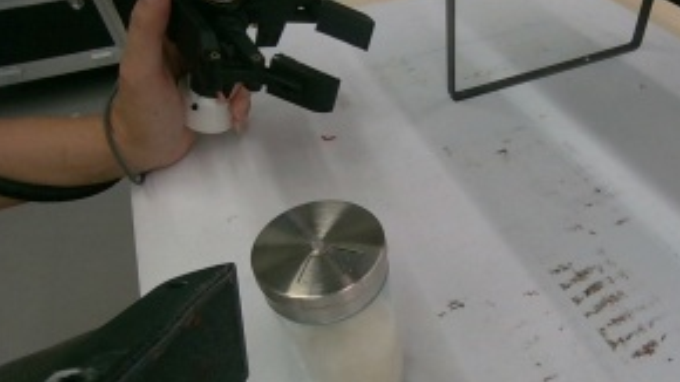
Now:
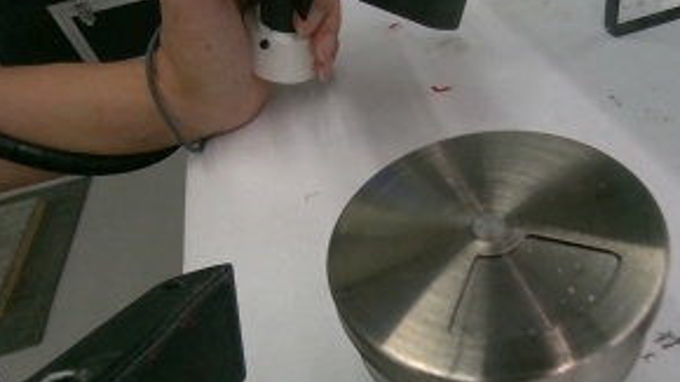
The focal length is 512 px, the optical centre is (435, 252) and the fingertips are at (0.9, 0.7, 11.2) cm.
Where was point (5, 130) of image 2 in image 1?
out of view
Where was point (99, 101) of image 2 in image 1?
[64, 147]
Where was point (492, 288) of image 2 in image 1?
[321, 266]
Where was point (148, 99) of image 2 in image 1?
[105, 146]
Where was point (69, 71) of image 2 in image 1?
[38, 124]
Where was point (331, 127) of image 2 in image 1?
[246, 166]
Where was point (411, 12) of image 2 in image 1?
[299, 101]
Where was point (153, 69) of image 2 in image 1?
[109, 125]
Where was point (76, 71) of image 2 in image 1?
[44, 125]
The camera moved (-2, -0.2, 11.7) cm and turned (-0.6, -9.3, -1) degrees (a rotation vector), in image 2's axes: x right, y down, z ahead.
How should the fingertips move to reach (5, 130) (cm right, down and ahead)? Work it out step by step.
Same point in image 1: out of view, so can't triangulate
Depth by eye ≈ 24.2 cm
Right of the camera ≈ -20.6 cm
Down from the camera ≈ -5.9 cm
From the fingertips = (right, down, depth) - fingertips = (-20.6, -5.9, 24.2) - (0.9, 0.7, 11.2) = (-21.5, -6.6, 13.0) cm
Is that point where the fingertips would close? no
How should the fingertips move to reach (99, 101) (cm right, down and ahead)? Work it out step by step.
Same point in image 1: (64, 147)
Lens distortion: small
Without the rotation = (64, 147) rotated by (0.6, 9.3, 1) degrees = (179, 146)
Disparity in x = 179 - 99 = 80 px
Pixels from centre = 179 - 435 = -256 px
Depth = (focal length * move right - pixels from centre * move ahead) / disparity = (512 * (-2) - (-256) * 11.7) / 80 = (-1024 - (-2995.2)) / 80 = 1971.2 / 80 = 24.6 cm
Right of the camera ≈ -16.4 cm
Down from the camera ≈ -7.3 cm
From the fingertips = (right, down, depth) - fingertips = (-16.4, -7.3, 24.6) - (0.9, 0.7, 11.2) = (-17.3, -8.0, 13.4) cm
Is that point where the fingertips would close? no
